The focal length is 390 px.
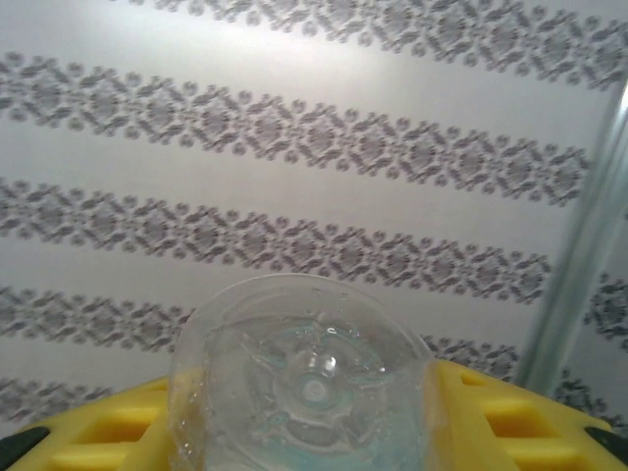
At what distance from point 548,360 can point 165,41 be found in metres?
0.600

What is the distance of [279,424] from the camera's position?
0.079 meters

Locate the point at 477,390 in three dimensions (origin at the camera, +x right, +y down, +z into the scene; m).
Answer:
(0.032, 0.030, 0.076)

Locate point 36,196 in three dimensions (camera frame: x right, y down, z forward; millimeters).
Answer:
(-319, -49, 439)

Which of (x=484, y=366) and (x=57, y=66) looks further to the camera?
(x=484, y=366)

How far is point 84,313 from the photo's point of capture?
484 mm

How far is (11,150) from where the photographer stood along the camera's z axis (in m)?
0.423

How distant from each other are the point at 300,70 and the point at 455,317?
0.363m

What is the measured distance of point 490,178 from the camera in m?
0.458

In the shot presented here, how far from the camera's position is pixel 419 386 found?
8.0 cm

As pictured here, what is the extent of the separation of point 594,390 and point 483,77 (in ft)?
1.258

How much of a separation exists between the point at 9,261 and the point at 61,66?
239mm

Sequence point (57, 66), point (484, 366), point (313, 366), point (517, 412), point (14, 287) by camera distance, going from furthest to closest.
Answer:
point (484, 366), point (14, 287), point (57, 66), point (313, 366), point (517, 412)

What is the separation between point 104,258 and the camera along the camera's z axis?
46.5 centimetres

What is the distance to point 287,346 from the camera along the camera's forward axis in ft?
0.302

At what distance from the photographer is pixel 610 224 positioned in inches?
17.40

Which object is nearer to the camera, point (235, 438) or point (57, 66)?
point (235, 438)
